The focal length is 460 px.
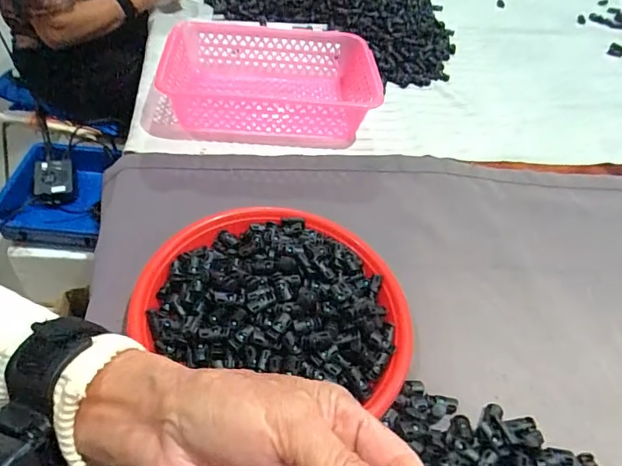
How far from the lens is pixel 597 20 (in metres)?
1.118

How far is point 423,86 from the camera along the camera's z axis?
816 millimetres

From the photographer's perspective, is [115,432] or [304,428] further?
[115,432]

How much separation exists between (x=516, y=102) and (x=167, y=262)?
660mm

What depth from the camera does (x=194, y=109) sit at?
0.610 meters

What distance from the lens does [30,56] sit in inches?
35.94

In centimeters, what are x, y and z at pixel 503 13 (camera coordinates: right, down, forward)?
(45.0, -52.2, 110.7)

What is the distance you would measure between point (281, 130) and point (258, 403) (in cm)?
52.4

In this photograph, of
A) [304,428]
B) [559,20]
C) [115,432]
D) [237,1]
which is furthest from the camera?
[559,20]

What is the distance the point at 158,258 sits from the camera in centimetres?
45.4

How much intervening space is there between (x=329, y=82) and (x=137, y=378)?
0.673 m

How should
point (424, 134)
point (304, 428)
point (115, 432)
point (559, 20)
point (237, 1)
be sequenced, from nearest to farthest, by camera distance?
point (304, 428), point (115, 432), point (424, 134), point (237, 1), point (559, 20)

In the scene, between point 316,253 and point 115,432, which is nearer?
point 115,432

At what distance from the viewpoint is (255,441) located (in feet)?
0.569

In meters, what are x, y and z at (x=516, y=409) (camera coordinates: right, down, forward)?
(0.182, 0.158, 0.440)

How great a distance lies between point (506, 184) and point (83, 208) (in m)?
0.764

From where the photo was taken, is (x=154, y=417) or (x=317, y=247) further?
(x=317, y=247)

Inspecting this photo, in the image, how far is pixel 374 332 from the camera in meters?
0.432

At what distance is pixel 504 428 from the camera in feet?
1.333

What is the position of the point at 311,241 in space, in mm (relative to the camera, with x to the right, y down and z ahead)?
(-1, 8, 495)

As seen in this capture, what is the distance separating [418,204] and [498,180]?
0.482ft

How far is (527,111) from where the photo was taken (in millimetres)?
791

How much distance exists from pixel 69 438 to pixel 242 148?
472mm
